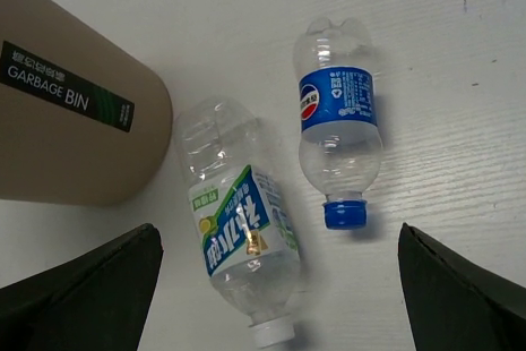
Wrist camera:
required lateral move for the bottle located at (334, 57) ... Right.
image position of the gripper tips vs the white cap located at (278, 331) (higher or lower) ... Higher.
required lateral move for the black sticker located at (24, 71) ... Left.
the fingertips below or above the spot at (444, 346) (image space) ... Above.
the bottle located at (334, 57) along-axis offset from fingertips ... 196 mm.
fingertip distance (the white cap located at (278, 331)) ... 188 mm.
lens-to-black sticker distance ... 292 mm.
